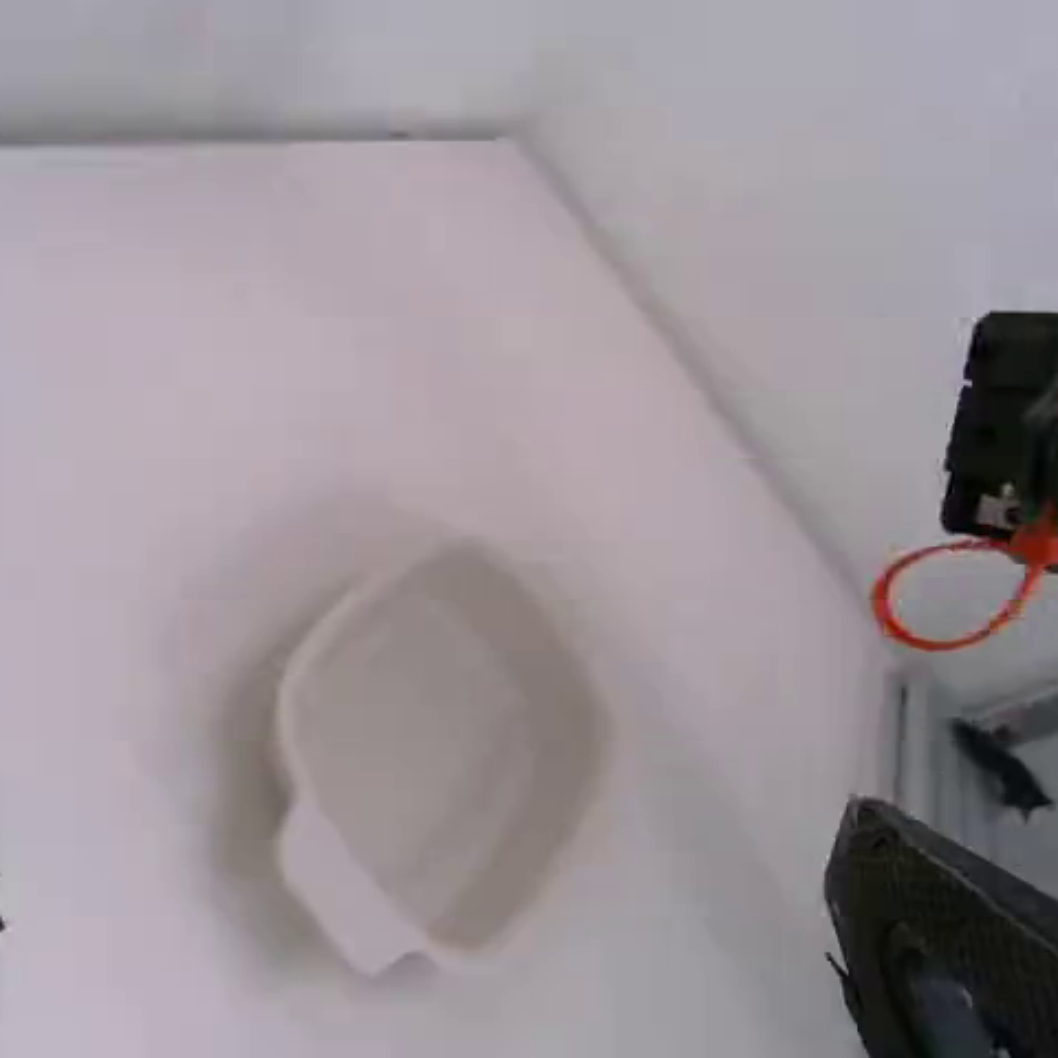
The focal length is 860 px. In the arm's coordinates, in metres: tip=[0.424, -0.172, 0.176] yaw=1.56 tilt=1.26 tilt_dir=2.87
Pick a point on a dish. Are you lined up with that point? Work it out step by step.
Dish: pixel (435, 761)
Going straight down, the gripper lands: left of the image
Error right in the image ≈ 0.169 m
Error up in the image ≈ 0.141 m
Image right, in the arm's axes = (cos(yaw), sin(yaw)) = (cos(1.56), sin(1.56)) = (0.011, 1.000)
Image up, in the arm's axes = (-sin(yaw), cos(yaw)) = (-1.000, 0.011)
Move = error right × image right + error up × image up = 0.169 × (0.011, 1.000) + 0.141 × (-1.000, 0.011) = (-0.139, 0.171) m
New position = tip + move = (0.424, -0.172) + (-0.139, 0.171) = (0.285, -0.001) m
Distance to move = √((-0.139)² + 0.171²) = 0.220 m
Lined up (within 0.02 m)? 0.220 ≥ 0.02, so no
